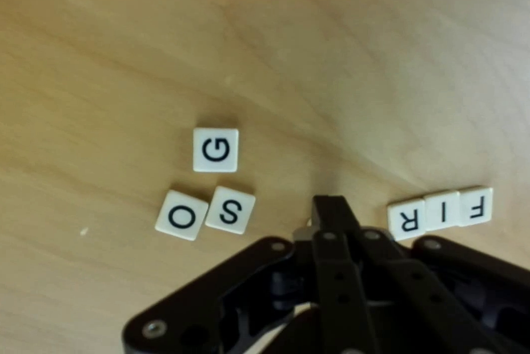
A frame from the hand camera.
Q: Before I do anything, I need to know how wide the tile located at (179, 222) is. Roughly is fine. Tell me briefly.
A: The tile located at (179, 222) is roughly 2 cm across.
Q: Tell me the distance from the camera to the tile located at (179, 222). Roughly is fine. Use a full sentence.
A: In this image, the depth of the tile located at (179, 222) is roughly 16 cm.
